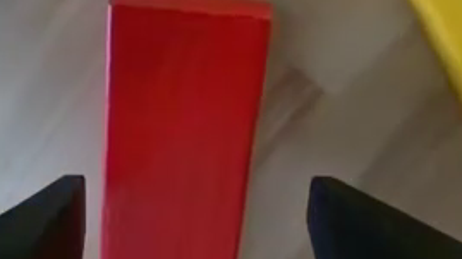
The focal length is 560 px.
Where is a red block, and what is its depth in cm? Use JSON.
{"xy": [184, 36], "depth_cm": 9.6}
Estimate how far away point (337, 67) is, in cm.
11.3
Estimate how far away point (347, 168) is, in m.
0.12
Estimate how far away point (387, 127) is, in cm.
11.7
